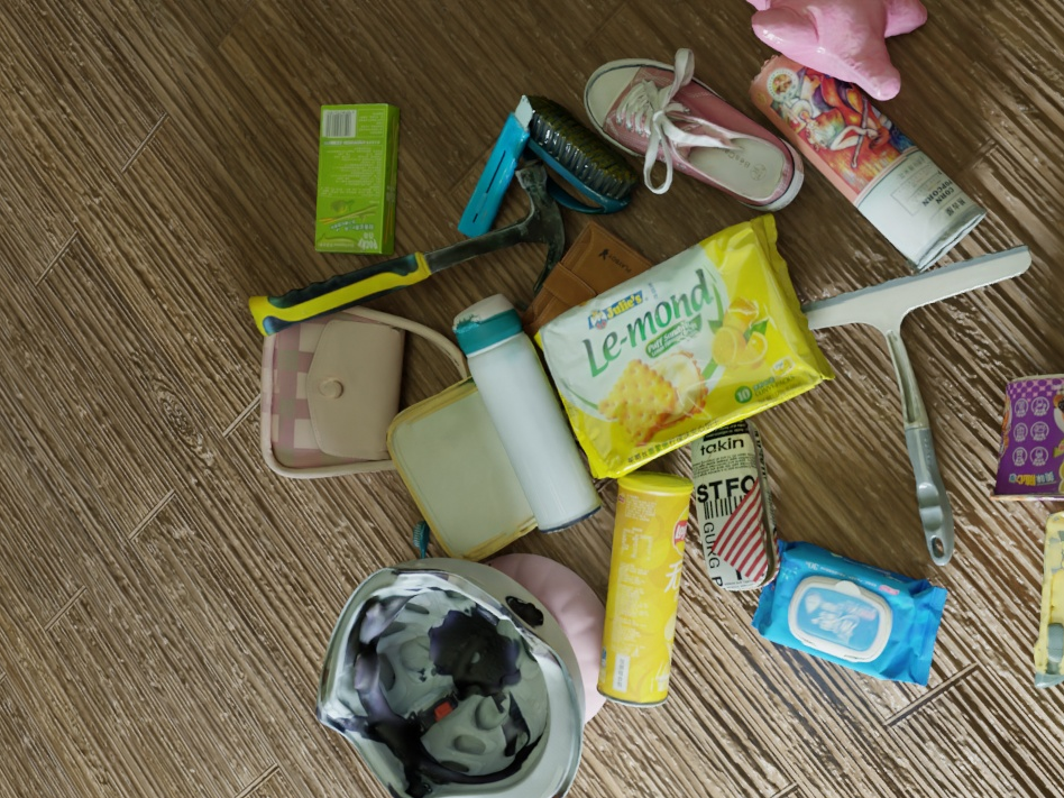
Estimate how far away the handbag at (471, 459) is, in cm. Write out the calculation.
Opposite edges: (421, 401), (496, 552)
Physical size parallel to the image plane ≈ 16.8 cm
Size in pixels = √((496 − 421)² + (552 − 401)²) = 169 px
Focal length ≈ 1030 px
Distance from the camera = focal length × physical size / size in pixels = 1030 × 16.8 / 169 = 102.4 cm
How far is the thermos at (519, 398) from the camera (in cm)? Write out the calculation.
Opposite edges: (478, 301), (576, 523)
Physical size parallel to the image plane ≈ 22.9 cm
Size in pixels = √((576 − 478)² + (523 − 301)²) = 243 px
Distance from the camera = focal length × physical size / size in pixels = 1030 × 22.9 / 243 = 97.1 cm
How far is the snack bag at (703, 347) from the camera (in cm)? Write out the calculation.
Opposite edges: (561, 401), (796, 292)
Physical size parallel to the image plane ≈ 23.2 cm
Size in pixels = √((796 − 561)² + (401 − 292)²) = 259 px
Distance from the camera = focal length × physical size / size in pixels = 1030 × 23.2 / 259 = 92.3 cm
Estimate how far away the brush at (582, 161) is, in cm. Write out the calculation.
Opposite edges: (527, 96), (635, 187)
Physical size parallel to the image plane ≈ 13.6 cm
Size in pixels = √((635 − 527)² + (187 − 96)²) = 141 px
Distance from the camera = focal length × physical size / size in pixels = 1030 × 13.6 / 141 = 99.3 cm
